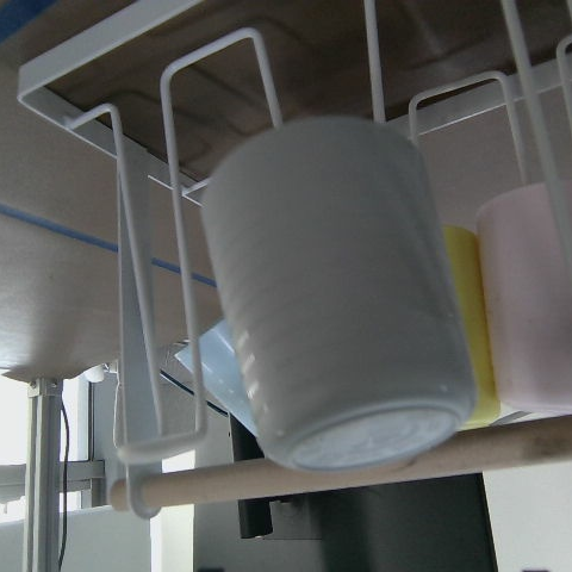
Operator: Does the greyish-white cup at pixel (334,309) measure less than 23 mm from side to side? Answer in JSON.
Robot: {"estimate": false}
